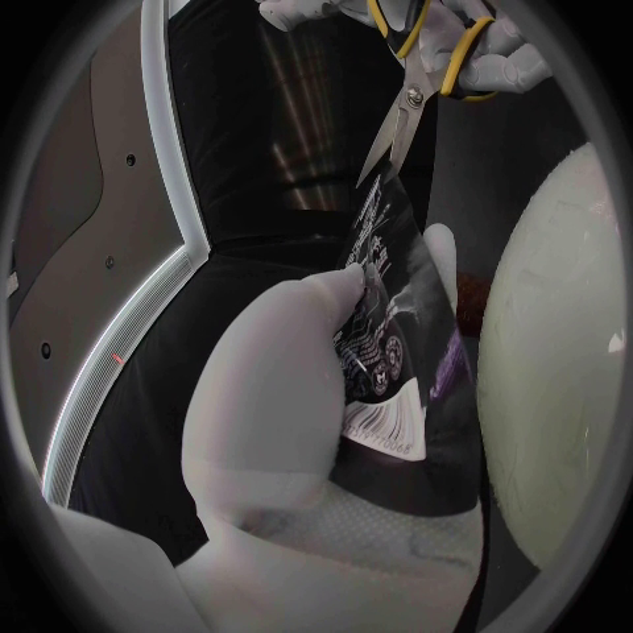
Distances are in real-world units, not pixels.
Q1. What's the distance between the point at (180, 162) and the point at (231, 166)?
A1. Roughly 50.7cm

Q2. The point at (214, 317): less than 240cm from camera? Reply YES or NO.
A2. YES

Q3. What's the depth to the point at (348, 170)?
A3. Roughly 93.4cm

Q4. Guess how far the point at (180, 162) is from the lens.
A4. Roughly 100.9cm

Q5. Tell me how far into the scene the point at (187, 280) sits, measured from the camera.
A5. Roughly 135.4cm

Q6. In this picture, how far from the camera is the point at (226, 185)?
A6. Roughly 118.8cm

